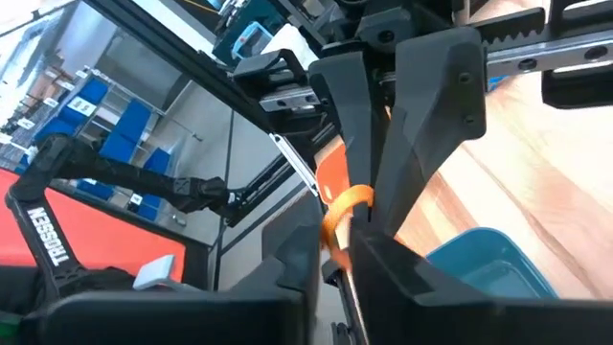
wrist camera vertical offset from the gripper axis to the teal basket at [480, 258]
Down: 5.2 in.
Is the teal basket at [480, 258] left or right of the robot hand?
Right.
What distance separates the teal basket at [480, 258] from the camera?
12.2 in.
